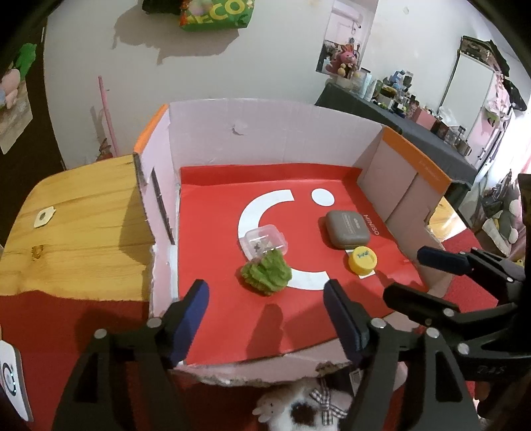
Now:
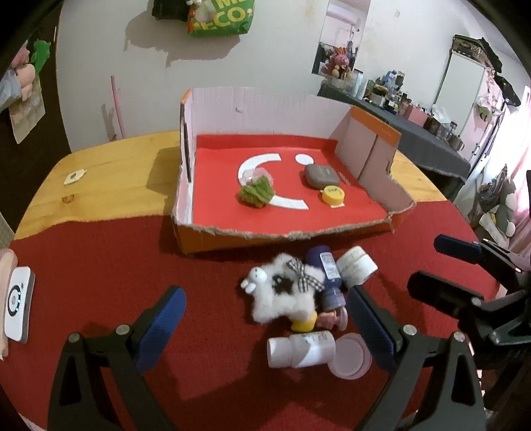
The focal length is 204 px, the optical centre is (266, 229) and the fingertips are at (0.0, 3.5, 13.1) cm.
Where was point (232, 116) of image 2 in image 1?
[228, 140]
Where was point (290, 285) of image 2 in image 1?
[312, 416]
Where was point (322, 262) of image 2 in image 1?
[350, 383]
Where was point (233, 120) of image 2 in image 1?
[230, 146]
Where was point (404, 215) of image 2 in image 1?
[447, 290]
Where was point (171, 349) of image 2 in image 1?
out of view
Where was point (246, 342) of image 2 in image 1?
out of view
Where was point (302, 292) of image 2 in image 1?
[325, 425]
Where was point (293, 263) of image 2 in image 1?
[318, 393]
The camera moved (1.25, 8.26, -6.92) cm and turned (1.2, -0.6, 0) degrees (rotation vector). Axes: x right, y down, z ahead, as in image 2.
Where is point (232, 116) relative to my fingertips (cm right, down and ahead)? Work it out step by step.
Match in image 1: (228, 140)
Lens distortion: too large to triangulate
Estimated depth ≈ 28.1 cm
Right of the camera ≈ -5.3 cm
Down from the camera ≈ -17.7 cm
From the fingertips = (right, down, depth) - fingertips = (-5.3, -17.7, 28.1) - (0.0, 3.5, 13.1) = (-5.3, -21.2, 15.0) cm
Between the fingers? no
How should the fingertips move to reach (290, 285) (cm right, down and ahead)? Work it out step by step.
Match in image 1: (312, 416)
Lens distortion: too large to triangulate
Estimated depth ≈ 15.6 cm
Right of the camera ≈ 2.0 cm
Down from the camera ≈ 4.4 cm
From the fingertips = (right, down, depth) - fingertips = (2.0, 4.4, 15.6) - (0.0, 3.5, 13.1) = (2.0, 0.9, 2.5) cm
Between the fingers? no
